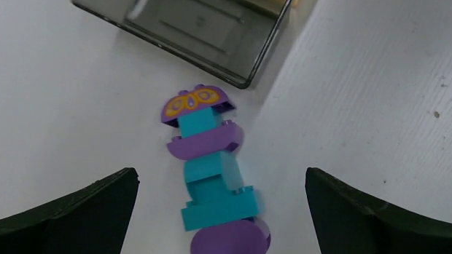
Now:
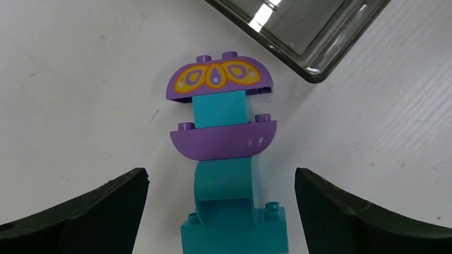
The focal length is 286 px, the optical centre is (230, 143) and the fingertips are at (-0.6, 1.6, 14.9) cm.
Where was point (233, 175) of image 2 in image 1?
[210, 164]
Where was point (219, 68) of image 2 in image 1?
[192, 96]
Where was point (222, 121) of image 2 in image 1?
[198, 129]
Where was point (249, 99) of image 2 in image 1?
[220, 115]
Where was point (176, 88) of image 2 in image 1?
[166, 114]
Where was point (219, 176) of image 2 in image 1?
[200, 166]
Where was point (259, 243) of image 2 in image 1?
[237, 210]
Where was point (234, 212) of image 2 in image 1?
[216, 191]
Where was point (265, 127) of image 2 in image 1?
[227, 128]
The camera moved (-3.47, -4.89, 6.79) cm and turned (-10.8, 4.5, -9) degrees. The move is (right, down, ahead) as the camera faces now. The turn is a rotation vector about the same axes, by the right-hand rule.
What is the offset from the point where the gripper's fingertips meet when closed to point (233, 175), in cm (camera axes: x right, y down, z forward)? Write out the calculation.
Match in image 1: (210, 164)
Lens distortion: small
Without the rotation = (210, 164) rotated by (10.8, -4.5, 9) degrees = (188, 105)
Parallax in y = 105 - 175 = -70 px
Pixels from centre = 105 - 143 = -38 px
Depth = (focal length × move down - pixels from centre × move ahead) / parallax = (286 × (-4.89) - (-38) × 6.79) / (-70) = (-1398.54 - (-258.02)) / (-70) = -1140.52 / (-70) = 16.3 cm
Right of the camera = (x - centre x) × depth / focal length = (233 - 230) × 16.3 / 286 = 0.2 cm
Down from the camera = (y - centre y) × depth / focal length = (175 - 143) × 16.3 / 286 = 1.8 cm
Offset = (right, down, depth) - fingertips = (0.2, 1.8, 16.3) - (-0.6, 1.6, 14.9) = (0.8, 0.2, 1.4) cm
Is that point where the fingertips would close? maybe
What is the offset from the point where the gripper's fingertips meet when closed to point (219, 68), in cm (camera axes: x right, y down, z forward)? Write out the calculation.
Match in image 1: (192, 96)
Lens distortion: small
Without the rotation = (192, 96) rotated by (10.8, -4.5, 9) degrees = (179, 30)
Parallax in x = 179 - 219 = -40 px
Pixels from centre = 179 - 230 = -51 px
Depth = (focal length × move right - pixels from centre × move ahead) / parallax = (286 × (-3.47) - (-51) × 6.79) / (-40) = (-992.42 - (-346.29)) / (-40) = -646.13 / (-40) = 16.2 cm
Right of the camera = (x - centre x) × depth / focal length = (219 - 230) × 16.2 / 286 = -0.6 cm
Down from the camera = (y - centre y) × depth / focal length = (68 - 143) × 16.2 / 286 = -4.2 cm
Offset = (right, down, depth) - fingertips = (-0.6, -4.2, 16.2) - (-0.6, 1.6, 14.9) = (0.0, -5.8, 1.3) cm
Is that point where the fingertips would close? no
